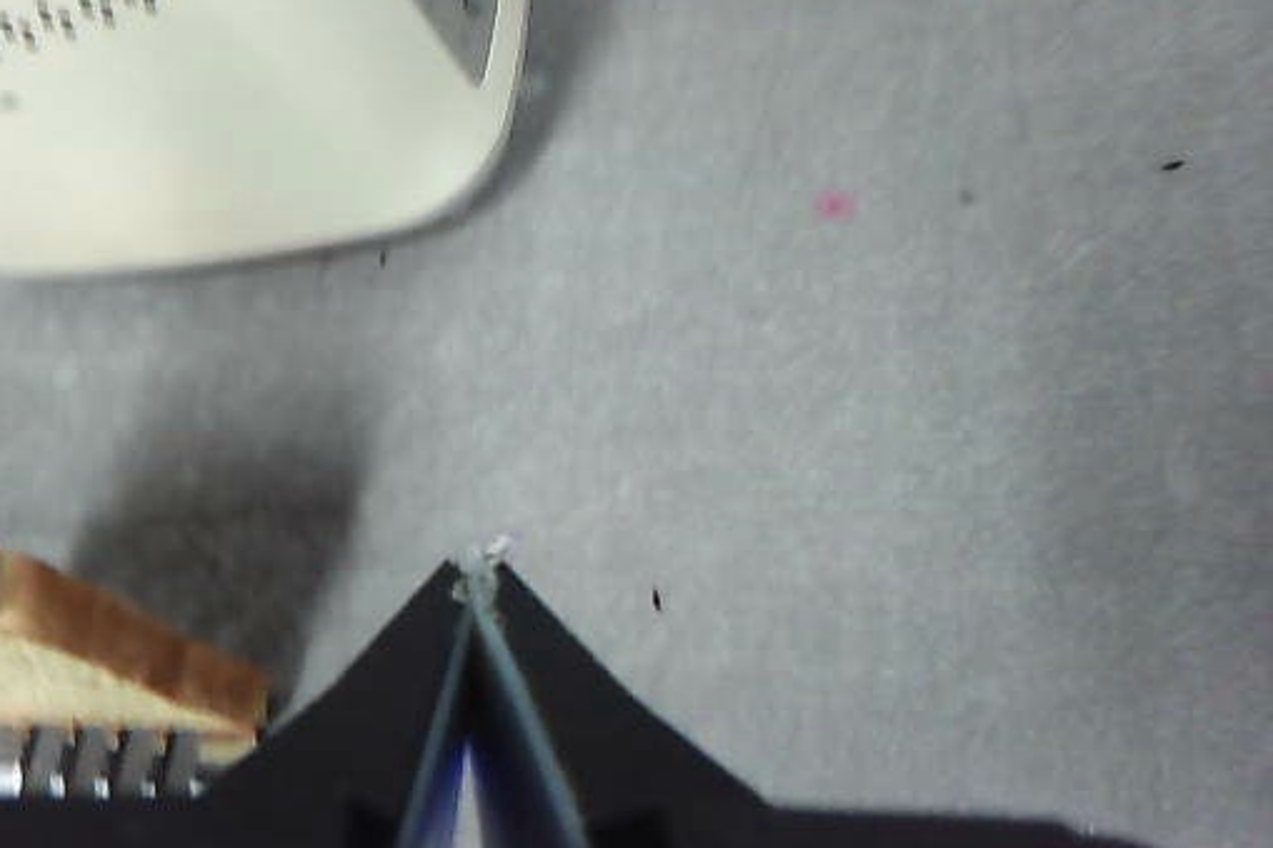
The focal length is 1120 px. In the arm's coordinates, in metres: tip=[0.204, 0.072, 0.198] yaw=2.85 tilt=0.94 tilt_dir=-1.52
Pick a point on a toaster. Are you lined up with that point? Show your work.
Toaster: pixel (98, 18)
Going straight down, the gripper lands at: (788, 796)
Offset right in the image ≈ -0.127 m
Offset up in the image ≈ 0.174 m
Image right, in the arm's axes = (cos(yaw), sin(yaw)) = (cos(2.85), sin(2.85)) = (-0.958, 0.287)
Image up, in the arm's axes = (-sin(yaw), cos(yaw)) = (-0.287, -0.958)
Move = offset right × image right + offset up × image up = -0.127 × (-0.958, 0.287) + 0.174 × (-0.287, -0.958) = (0.072, -0.203) m
New position = tip + move = (0.204, 0.072) + (0.072, -0.203) = (0.276, -0.131) m
Length of the move = √(0.072² + (-0.203)²) = 0.215 m
Lined up (within 0.02 m)? 0.215 ≥ 0.02, so no
